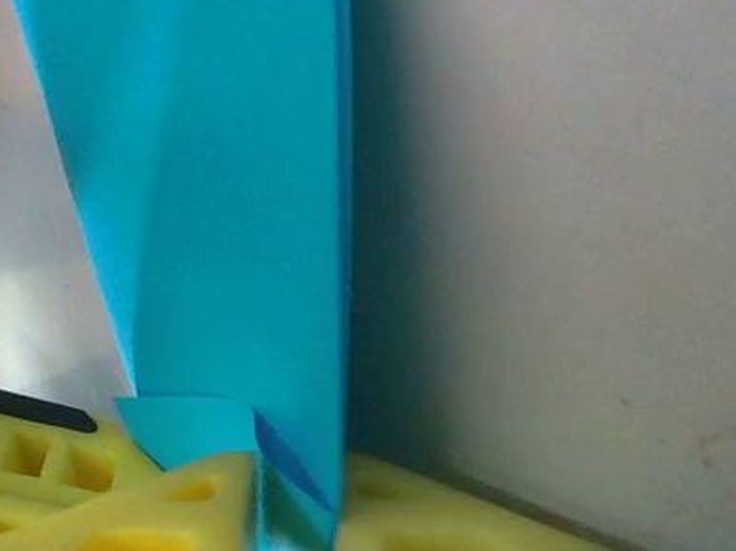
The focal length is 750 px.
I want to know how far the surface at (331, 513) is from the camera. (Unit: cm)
8.0
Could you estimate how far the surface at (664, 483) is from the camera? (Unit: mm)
72
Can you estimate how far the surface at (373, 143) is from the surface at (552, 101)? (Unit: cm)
2.4
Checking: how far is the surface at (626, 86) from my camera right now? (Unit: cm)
6.3
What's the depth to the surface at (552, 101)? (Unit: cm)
6.9
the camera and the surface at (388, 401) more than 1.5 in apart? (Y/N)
Y
